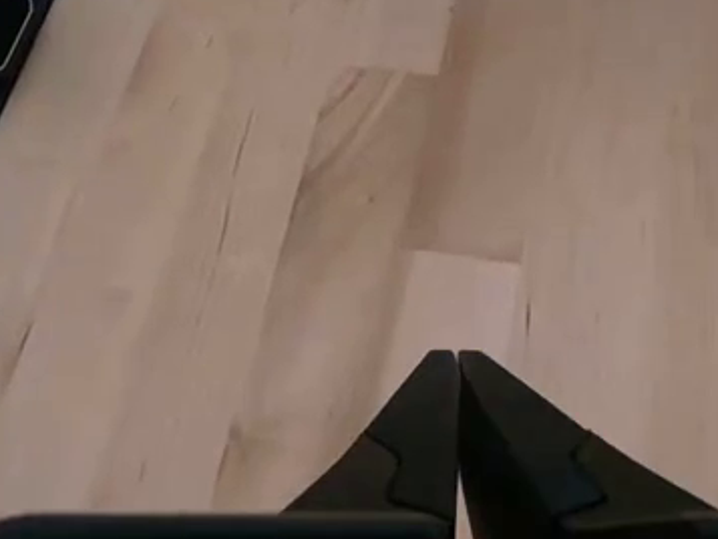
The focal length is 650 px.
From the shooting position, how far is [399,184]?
10.28 inches

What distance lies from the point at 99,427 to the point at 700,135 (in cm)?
25.4

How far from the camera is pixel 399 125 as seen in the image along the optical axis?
0.270 m

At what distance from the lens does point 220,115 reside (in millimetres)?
286

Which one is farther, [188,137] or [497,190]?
[188,137]

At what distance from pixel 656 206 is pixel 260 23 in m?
0.190

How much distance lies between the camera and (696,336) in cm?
22.2

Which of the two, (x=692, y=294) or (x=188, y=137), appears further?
(x=188, y=137)

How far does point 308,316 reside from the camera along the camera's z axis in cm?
24.9

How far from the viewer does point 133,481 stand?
9.44 inches

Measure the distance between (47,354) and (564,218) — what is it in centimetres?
20.7

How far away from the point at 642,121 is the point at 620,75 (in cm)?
2.3

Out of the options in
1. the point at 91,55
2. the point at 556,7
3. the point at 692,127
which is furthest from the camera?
the point at 91,55

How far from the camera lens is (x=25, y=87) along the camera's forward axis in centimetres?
31.0

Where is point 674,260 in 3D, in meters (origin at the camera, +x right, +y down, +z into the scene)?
(0.116, -0.003, 0.232)

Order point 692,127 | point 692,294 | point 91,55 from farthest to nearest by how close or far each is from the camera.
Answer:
point 91,55 > point 692,127 > point 692,294

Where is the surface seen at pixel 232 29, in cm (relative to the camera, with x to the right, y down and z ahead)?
(-5.7, -11.0, 30.2)

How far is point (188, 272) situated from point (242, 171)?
0.047 meters

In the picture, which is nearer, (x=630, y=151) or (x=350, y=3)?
(x=630, y=151)

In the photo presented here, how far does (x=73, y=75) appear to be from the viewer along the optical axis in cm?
30.8

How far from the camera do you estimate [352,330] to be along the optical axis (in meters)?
0.244

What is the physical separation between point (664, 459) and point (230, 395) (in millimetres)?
153

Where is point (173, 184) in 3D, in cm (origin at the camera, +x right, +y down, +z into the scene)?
(-7.7, -3.6, 27.9)
